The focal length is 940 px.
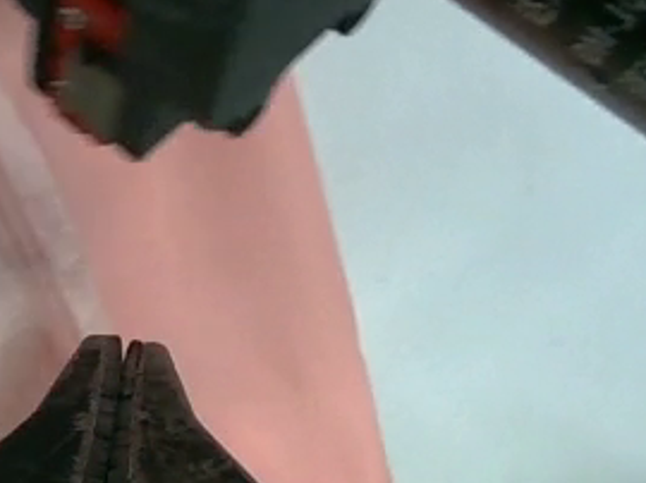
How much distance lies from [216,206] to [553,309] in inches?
6.87

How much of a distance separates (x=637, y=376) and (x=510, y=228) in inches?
5.34

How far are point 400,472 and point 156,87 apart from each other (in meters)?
0.239

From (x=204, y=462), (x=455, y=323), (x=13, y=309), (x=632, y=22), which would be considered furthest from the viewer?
(x=455, y=323)

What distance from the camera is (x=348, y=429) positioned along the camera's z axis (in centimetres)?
25.5

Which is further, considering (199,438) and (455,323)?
(455,323)

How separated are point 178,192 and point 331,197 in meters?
0.056

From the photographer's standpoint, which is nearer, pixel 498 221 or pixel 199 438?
pixel 199 438

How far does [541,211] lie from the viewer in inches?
12.46

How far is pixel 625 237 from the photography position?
364 mm

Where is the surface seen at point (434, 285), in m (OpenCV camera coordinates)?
(0.031, 0.013, 0.285)

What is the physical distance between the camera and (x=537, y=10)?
0.070 meters

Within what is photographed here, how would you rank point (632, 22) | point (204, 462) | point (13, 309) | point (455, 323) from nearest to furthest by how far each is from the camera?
1. point (632, 22)
2. point (204, 462)
3. point (13, 309)
4. point (455, 323)

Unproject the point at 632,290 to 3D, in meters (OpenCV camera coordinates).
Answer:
(0.116, 0.019, 0.380)

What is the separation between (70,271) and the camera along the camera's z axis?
181 mm

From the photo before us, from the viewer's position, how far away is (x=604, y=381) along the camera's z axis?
386mm

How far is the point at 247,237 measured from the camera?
212 millimetres

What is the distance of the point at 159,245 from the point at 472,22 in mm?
118

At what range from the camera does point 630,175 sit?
0.354 meters

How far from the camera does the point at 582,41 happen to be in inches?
2.76

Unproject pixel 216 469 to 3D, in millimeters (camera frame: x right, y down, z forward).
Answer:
(-10, 22, 90)

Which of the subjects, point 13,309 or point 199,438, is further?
point 13,309
